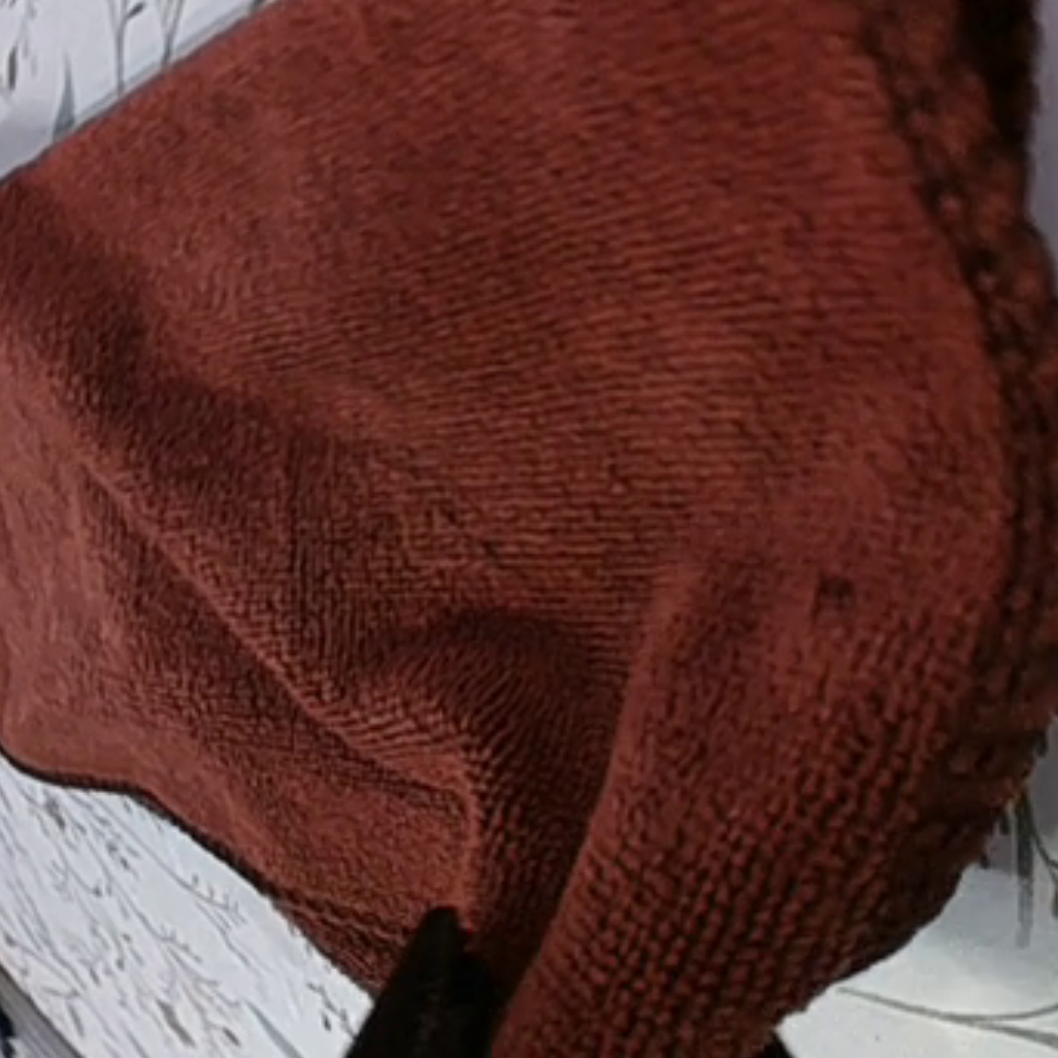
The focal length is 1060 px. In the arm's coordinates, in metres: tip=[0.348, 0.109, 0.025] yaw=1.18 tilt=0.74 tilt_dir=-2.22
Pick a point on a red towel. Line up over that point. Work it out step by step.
Red towel: pixel (490, 453)
Going straight down, the gripper lands at: (681, 847)
Gap right in the image ≈ -0.021 m
Gap up in the image ≈ 0.043 m
Image right, in the arm's axes = (cos(yaw), sin(yaw)) = (cos(1.18), sin(1.18)) = (0.381, 0.925)
Image up, in the arm's axes = (-sin(yaw), cos(yaw)) = (-0.925, 0.381)
Move = gap right × image right + gap up × image up = -0.021 × (0.381, 0.925) + 0.043 × (-0.925, 0.381) = (-0.048, -0.003) m
New position = tip + move = (0.348, 0.109) + (-0.048, -0.003) = (0.300, 0.106) m
Length of the move = √((-0.048)² + (-0.003)²) = 0.048 m
Lined up to begin with (within 0.02 m)? 0.048 ≥ 0.02, so no
